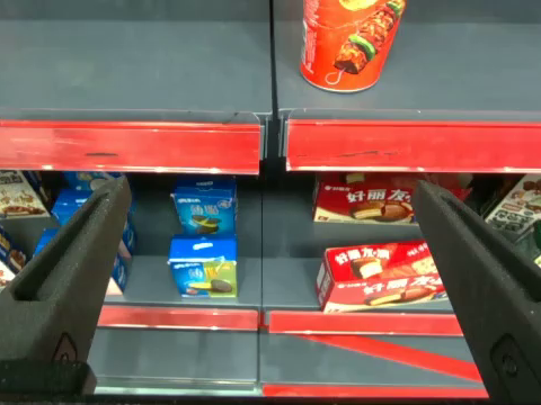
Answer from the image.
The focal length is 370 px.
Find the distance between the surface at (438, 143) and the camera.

289 mm.

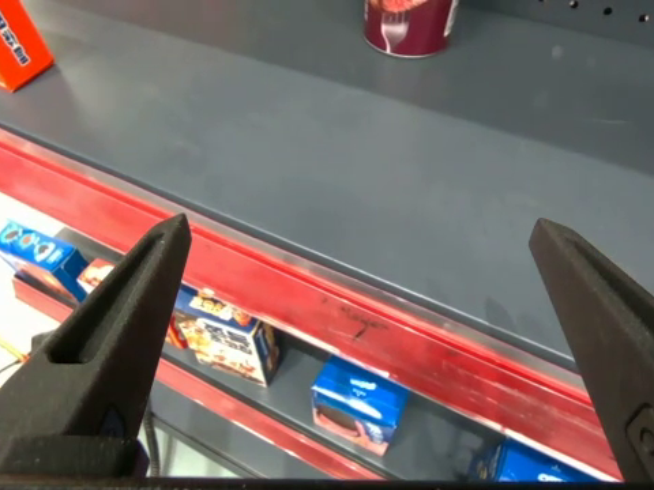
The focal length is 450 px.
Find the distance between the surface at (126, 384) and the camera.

84 mm.

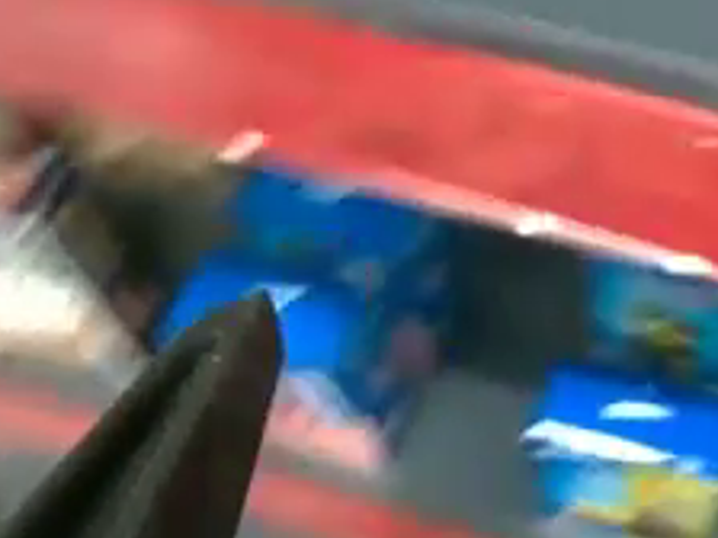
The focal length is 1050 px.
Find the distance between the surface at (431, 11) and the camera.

261 mm.

